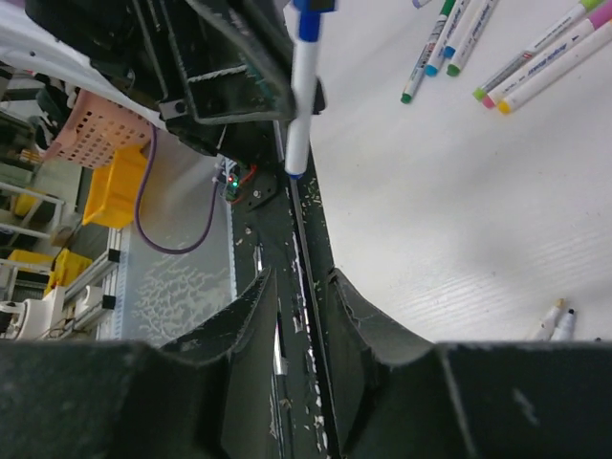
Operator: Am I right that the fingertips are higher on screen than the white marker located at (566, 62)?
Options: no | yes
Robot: no
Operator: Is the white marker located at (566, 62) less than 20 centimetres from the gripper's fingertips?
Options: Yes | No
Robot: No
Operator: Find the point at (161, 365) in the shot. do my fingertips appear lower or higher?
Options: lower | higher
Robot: higher
